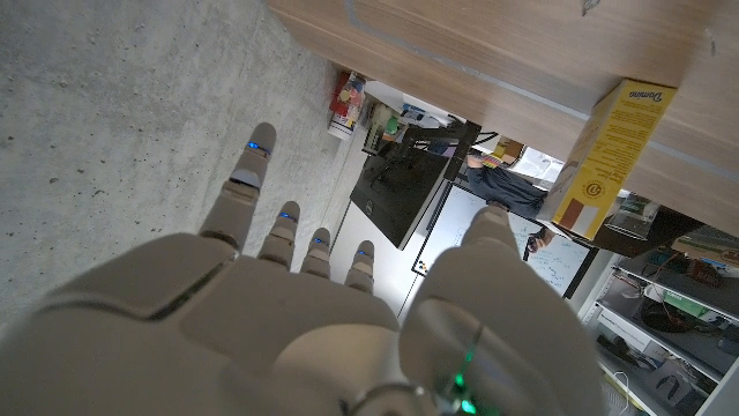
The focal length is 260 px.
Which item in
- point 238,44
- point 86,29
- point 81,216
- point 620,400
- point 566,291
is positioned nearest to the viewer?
point 86,29

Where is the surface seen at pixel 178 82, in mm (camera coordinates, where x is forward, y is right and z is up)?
(438, -318, 208)

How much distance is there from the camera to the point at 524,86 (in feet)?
1.275

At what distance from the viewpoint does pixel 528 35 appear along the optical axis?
0.288 m

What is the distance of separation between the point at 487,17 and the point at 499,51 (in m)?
0.063

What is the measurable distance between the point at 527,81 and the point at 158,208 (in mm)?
676

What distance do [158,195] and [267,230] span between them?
531 mm

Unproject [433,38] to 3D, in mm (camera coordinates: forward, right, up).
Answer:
(380, 103, 240)

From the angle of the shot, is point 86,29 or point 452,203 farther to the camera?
point 452,203

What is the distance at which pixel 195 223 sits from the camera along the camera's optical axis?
61.9 centimetres

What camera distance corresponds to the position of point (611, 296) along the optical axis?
6.642 feet

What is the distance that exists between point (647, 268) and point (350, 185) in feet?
7.752

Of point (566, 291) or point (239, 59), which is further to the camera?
point (566, 291)

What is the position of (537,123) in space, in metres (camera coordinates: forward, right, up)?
(0.490, 0.331, 0.161)

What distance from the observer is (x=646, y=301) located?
6.121ft

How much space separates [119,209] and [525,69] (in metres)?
0.661

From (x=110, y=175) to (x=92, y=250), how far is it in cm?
12.2

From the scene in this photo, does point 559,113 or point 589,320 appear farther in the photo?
point 589,320

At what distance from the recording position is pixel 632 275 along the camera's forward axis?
75.40 inches

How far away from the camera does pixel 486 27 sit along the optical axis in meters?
0.305

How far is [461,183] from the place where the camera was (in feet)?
6.788

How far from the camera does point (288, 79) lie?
731 mm

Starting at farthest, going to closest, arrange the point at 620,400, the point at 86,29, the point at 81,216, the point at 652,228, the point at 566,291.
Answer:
the point at 566,291
the point at 620,400
the point at 652,228
the point at 81,216
the point at 86,29
